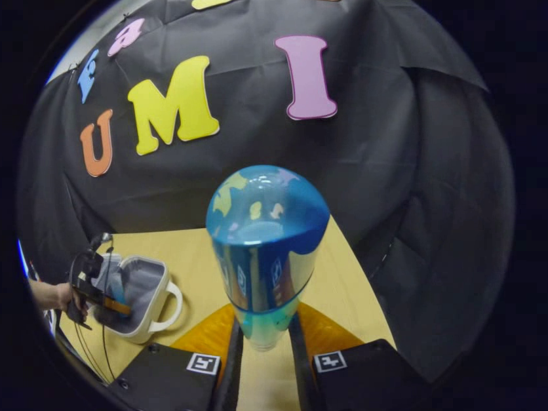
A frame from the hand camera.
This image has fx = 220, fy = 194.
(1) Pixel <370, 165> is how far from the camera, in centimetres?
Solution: 75.8 centimetres
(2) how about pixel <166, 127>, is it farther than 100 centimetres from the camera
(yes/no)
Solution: no
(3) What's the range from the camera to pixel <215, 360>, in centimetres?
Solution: 6.1 centimetres
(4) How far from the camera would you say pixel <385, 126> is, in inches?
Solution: 27.1 inches
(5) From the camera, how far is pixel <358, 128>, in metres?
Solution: 0.691 metres
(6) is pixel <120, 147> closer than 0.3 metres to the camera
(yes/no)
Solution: no
